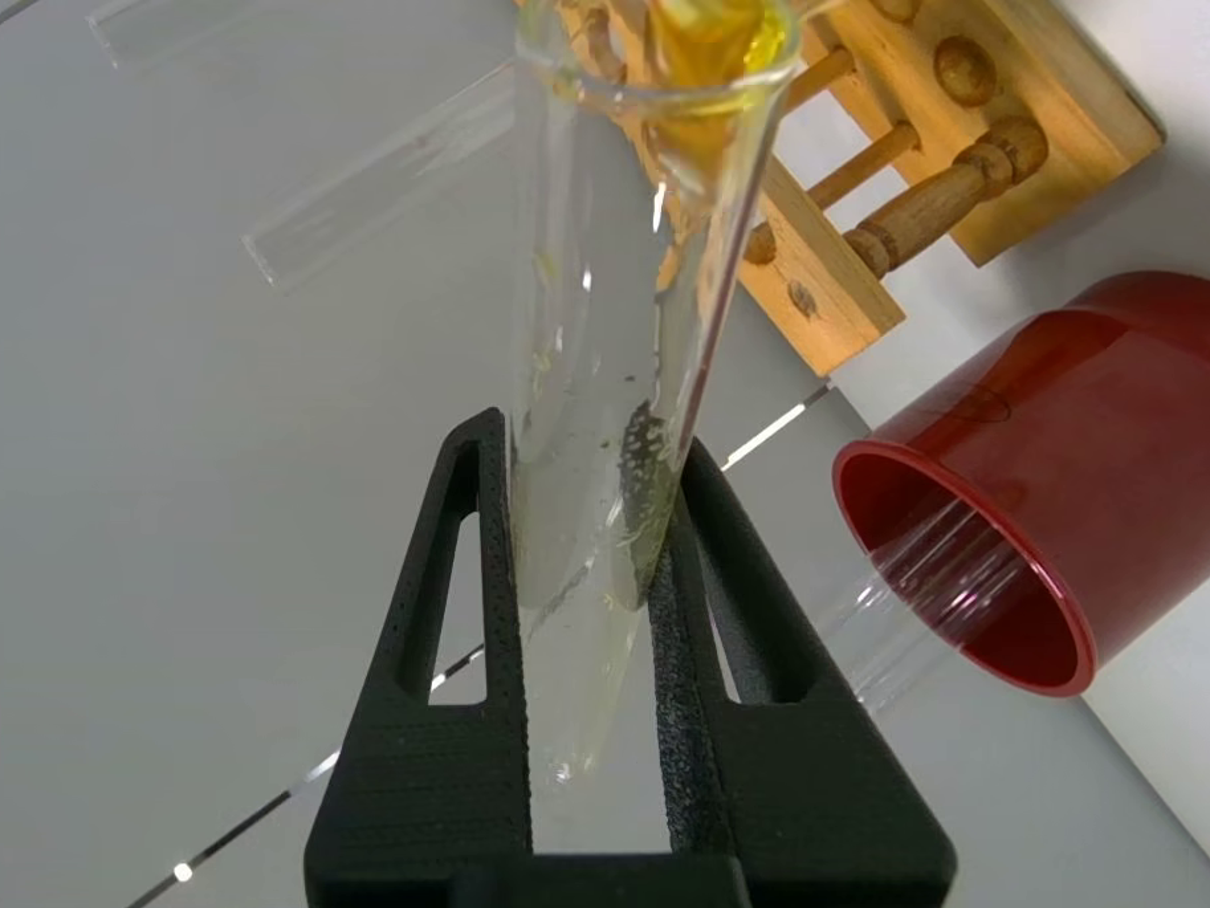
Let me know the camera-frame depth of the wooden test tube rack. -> 218 millimetres
